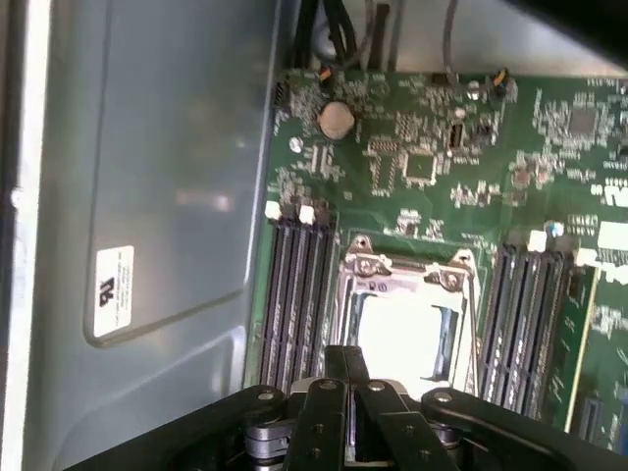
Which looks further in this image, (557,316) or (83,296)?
(557,316)

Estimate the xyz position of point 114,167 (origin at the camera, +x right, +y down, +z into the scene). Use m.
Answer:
(-0.065, -0.024, 0.125)

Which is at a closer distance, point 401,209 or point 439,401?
point 439,401

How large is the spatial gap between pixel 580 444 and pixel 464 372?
127 mm

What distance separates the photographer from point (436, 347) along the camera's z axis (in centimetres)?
20.5

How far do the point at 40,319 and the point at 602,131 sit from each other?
0.241 meters

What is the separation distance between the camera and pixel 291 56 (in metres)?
0.235

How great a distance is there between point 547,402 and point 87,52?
0.240 metres

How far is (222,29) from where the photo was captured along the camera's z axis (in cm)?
17.1

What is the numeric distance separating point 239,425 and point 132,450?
2.6 centimetres

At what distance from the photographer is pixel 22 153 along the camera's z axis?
92 millimetres

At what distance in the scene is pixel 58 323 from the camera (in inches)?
4.50

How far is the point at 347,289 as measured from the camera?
21.7cm

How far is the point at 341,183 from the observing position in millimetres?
221

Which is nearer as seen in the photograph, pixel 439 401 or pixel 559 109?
pixel 439 401

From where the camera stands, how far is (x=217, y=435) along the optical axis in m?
0.093

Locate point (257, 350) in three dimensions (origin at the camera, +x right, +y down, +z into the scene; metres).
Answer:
(-0.035, 0.069, 0.240)

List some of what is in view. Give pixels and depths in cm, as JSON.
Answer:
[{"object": "bright silvery-white square", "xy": [402, 334], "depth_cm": 20.8}]
